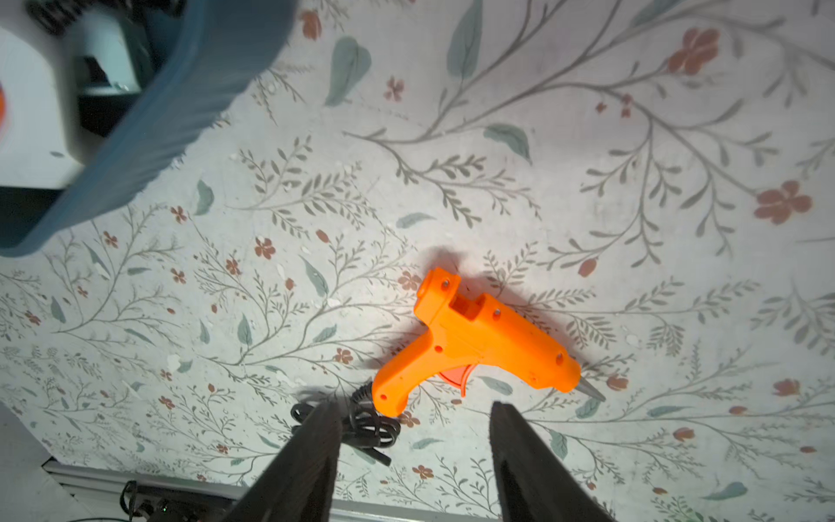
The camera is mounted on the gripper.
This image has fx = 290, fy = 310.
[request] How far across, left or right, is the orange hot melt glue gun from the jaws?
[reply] Right 35 mm
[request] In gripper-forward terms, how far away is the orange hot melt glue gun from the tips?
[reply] About 70 mm
